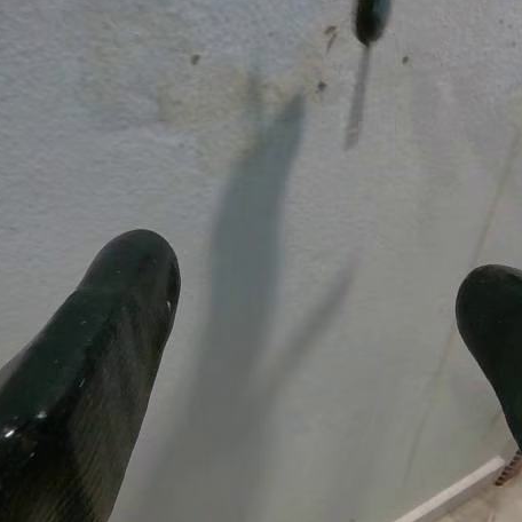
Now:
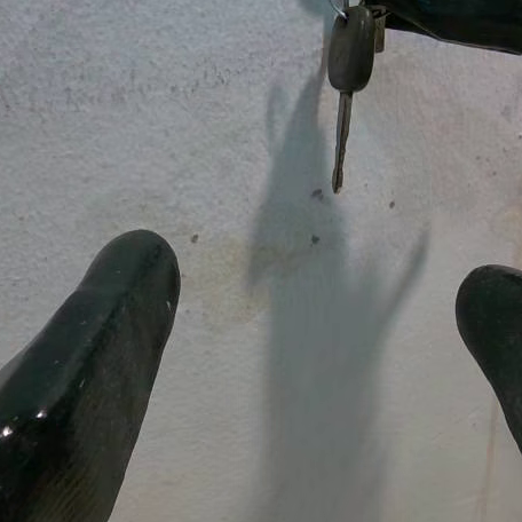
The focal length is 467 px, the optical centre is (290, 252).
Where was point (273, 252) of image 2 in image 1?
[277, 91]
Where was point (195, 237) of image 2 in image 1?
[195, 58]
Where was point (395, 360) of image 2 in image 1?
[381, 233]
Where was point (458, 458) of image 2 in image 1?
[421, 341]
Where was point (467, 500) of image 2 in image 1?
[422, 381]
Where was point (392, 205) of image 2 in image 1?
[404, 61]
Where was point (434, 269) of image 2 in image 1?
[434, 142]
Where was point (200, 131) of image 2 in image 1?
out of view
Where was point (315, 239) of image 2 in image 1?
[321, 86]
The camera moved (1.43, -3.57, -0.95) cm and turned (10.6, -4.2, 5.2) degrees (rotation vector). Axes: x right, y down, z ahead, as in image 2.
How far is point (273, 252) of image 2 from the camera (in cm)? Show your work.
In image 1: (277, 91)
Lens distortion: small
Corrected for the turn = (277, 91) rotated by (-10.6, 4.2, -5.2) degrees = (301, 183)
Shift in y = 183 − 252 = -69 px
Pixels from centre = 183 − 252 = -69 px
Depth = (focal length × move down − pixels from centre × move ahead) / shift = (467 × (-3.57) − (-69) × (-0.95)) / (-69) = (-1667.19 − 65.55) / (-69) = -1732.74 / (-69) = 25.1 cm
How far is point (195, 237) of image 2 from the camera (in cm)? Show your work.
In image 1: (195, 58)
Lens distortion: small
Corrected for the turn = (195, 58) rotated by (-10.6, 4.2, -5.2) degrees = (222, 162)
Shift in y = 162 − 237 = -75 px
Pixels from centre = 162 − 252 = -90 px
Depth = (focal length × move down − pixels from centre × move ahead) / shift = (467 × (-3.57) − (-90) × (-0.95)) / (-75) = (-1667.19 − 85.5) / (-75) = -1752.69 / (-75) = 23.4 cm
